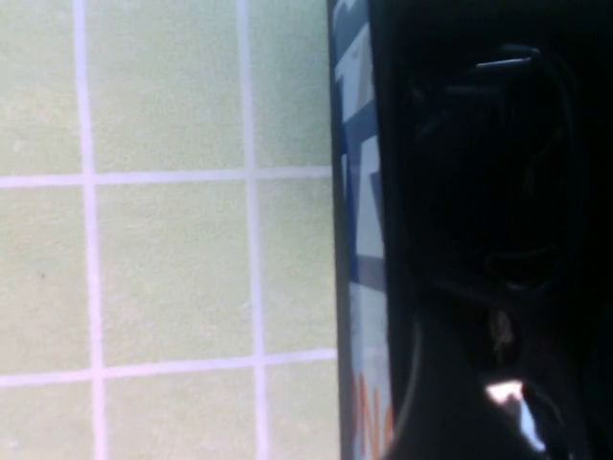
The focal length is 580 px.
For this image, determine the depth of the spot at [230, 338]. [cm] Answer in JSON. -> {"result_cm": 14.7}
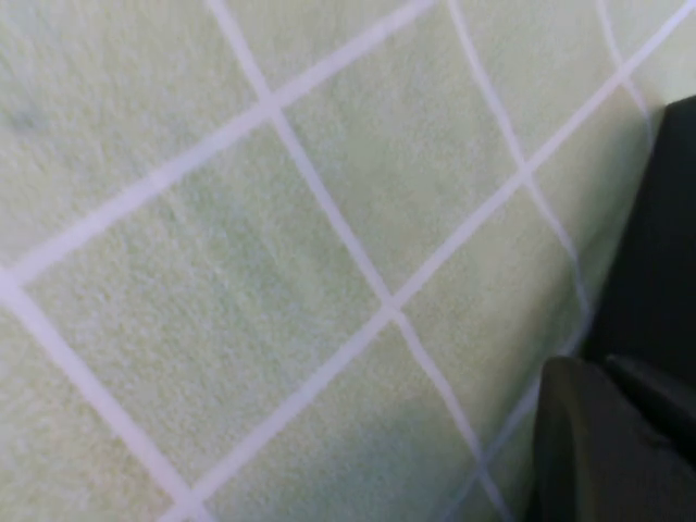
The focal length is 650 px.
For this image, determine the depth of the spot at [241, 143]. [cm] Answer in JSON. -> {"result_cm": 10.1}
